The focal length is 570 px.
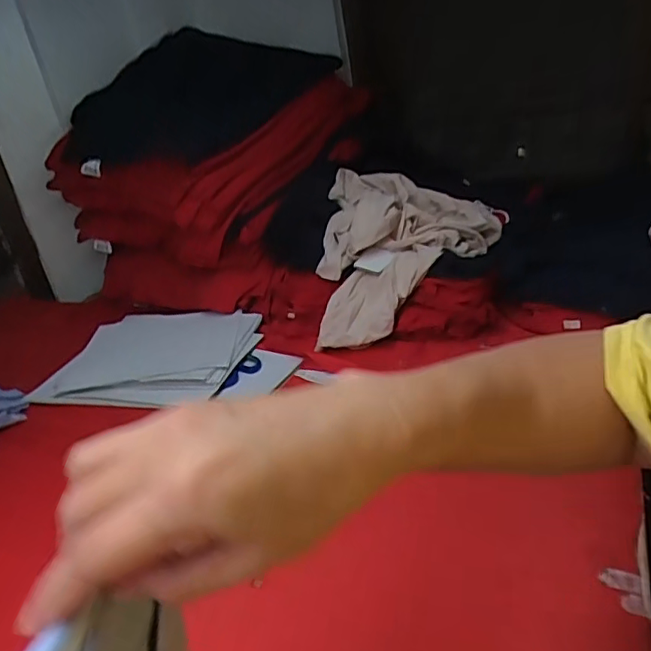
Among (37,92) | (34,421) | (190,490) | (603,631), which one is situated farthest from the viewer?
(37,92)

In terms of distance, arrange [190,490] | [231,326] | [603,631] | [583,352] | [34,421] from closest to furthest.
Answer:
1. [190,490]
2. [583,352]
3. [603,631]
4. [34,421]
5. [231,326]

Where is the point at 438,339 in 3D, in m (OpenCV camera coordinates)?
(0.168, 0.021, 0.839)

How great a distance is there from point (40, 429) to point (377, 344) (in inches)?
18.77

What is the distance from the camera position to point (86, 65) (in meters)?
1.33

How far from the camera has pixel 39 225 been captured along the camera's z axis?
3.930 ft

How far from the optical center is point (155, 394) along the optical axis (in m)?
0.77

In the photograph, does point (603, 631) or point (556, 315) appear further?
point (556, 315)

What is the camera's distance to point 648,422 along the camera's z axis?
0.944 ft

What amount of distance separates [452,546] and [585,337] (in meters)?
0.26

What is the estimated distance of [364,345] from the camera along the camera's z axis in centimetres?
83.3

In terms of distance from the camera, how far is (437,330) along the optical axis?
0.83 meters

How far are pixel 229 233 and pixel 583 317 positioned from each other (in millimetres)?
549

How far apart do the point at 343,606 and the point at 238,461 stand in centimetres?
33.6

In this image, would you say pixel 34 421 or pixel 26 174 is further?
pixel 26 174

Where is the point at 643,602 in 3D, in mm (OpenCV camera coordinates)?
(256, 223, 456)

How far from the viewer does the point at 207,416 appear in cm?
20.7

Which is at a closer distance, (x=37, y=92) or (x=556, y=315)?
(x=556, y=315)

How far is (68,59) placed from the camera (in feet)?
4.31

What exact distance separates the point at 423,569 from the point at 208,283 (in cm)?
66.2

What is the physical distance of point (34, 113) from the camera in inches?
43.77

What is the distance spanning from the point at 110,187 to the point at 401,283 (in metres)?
0.52

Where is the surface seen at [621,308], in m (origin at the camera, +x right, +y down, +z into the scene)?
(0.427, -0.024, 0.818)
